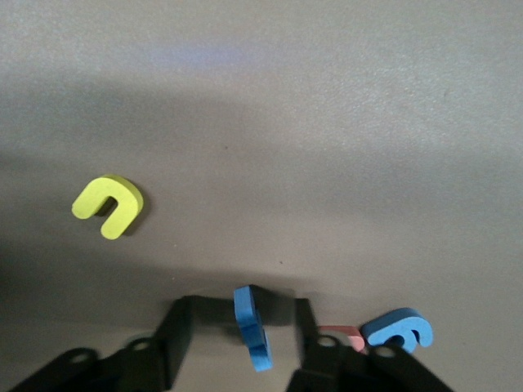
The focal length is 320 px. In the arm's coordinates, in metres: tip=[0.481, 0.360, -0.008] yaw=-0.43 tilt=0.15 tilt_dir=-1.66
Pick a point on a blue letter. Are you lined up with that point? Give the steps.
Blue letter: pixel (252, 325)
Going straight down, the gripper lands at: (242, 312)
Gap right in the image ≈ 0.004 m
Gap up in the image ≈ 0.010 m, ignoring height (the point only appears below the landing spot because of the viewpoint)
Image right, in the arm's axes = (cos(yaw), sin(yaw)) = (cos(-0.43), sin(-0.43)) = (0.909, -0.417)
Image up, in the arm's axes = (-sin(yaw), cos(yaw)) = (0.417, 0.909)
Move = gap right × image right + gap up × image up = 0.004 × (0.909, -0.417) + 0.010 × (0.417, 0.909) = (0.008, 0.007) m
Goal = tip + move = (0.481, 0.360) + (0.008, 0.007) = (0.489, 0.367) m
Length of the move = √(0.008² + 0.007²) = 0.011 m
Lined up (within 0.02 m)? 0.011 < 0.02, so yes
